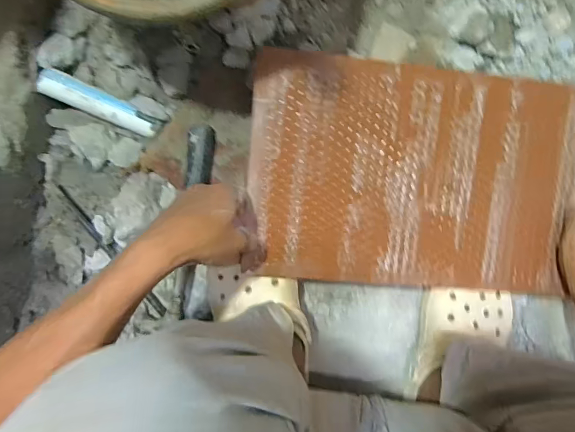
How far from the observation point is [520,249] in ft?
1.51

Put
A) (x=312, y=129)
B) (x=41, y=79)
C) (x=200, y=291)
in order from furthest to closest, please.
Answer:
(x=200, y=291) > (x=41, y=79) > (x=312, y=129)

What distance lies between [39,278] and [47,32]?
1.017ft

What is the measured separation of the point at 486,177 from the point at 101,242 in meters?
0.48

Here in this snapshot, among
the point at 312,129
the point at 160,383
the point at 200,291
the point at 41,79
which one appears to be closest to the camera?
the point at 160,383

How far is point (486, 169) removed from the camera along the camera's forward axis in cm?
44.9

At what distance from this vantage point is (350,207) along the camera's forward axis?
46.0 centimetres

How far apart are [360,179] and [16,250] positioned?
1.417 feet

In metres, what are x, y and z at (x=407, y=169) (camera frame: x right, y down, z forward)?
(0.137, -0.053, 0.449)

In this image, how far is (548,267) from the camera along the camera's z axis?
46.1 centimetres

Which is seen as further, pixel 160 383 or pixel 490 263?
pixel 490 263

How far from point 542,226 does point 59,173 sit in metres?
0.60

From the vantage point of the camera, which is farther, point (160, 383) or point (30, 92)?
point (30, 92)

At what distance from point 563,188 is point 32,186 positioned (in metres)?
0.65

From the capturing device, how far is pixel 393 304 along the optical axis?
21.04 inches

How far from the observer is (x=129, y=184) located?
0.55m

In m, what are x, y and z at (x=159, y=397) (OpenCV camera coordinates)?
(-0.041, 0.060, 0.148)

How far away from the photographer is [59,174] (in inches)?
22.09

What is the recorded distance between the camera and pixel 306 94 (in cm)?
44.3

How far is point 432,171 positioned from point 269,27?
267mm

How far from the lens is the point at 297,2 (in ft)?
1.64

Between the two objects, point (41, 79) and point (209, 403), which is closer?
point (209, 403)

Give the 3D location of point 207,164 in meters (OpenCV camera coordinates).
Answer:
(-0.097, -0.066, 0.532)
